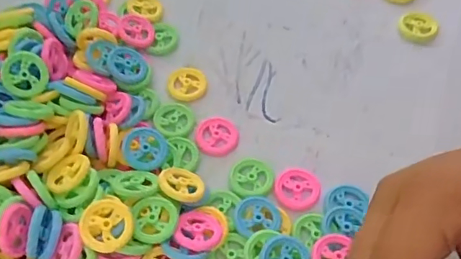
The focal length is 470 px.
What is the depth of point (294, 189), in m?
0.310
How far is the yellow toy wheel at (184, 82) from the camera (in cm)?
35.5
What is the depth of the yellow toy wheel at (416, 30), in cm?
37.5
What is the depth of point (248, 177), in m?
0.315
